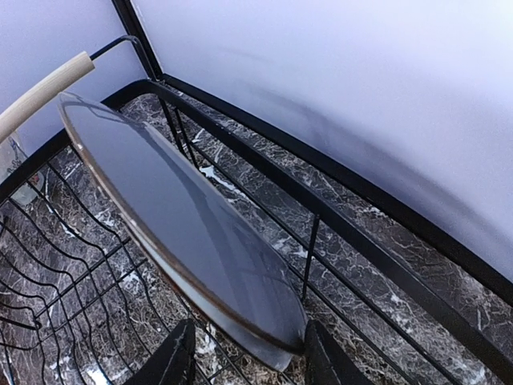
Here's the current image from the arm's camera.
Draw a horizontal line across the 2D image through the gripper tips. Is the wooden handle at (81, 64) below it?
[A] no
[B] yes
A
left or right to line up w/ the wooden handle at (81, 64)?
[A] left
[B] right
A
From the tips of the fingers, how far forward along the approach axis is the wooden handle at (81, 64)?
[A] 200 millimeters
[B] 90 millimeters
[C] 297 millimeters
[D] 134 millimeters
D
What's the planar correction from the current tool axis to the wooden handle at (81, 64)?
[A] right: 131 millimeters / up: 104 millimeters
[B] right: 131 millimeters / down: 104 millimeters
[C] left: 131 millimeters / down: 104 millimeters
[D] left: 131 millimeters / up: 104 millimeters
D
